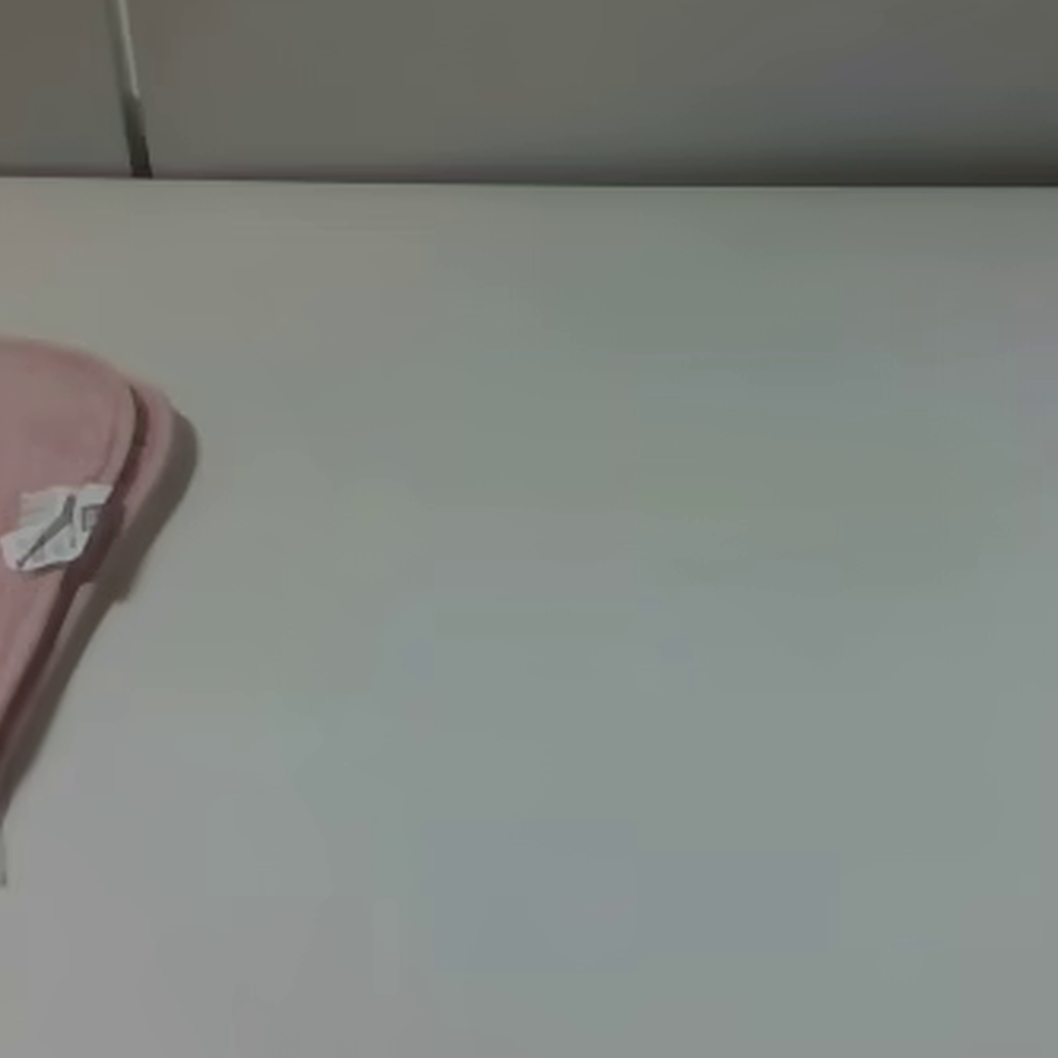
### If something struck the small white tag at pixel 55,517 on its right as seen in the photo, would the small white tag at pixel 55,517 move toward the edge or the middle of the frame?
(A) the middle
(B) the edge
B

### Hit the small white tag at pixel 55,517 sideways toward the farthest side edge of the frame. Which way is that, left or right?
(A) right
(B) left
A

